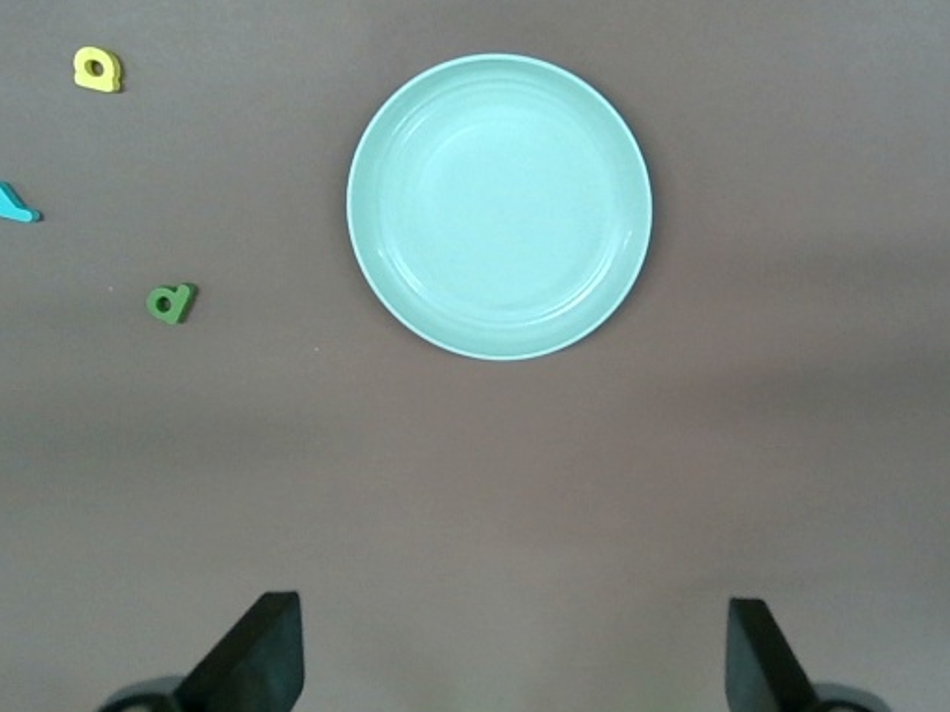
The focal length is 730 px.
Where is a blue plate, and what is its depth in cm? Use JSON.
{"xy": [499, 188], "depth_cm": 48.7}
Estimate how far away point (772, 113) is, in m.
0.48
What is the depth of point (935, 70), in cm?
47.2
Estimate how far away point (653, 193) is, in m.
0.49
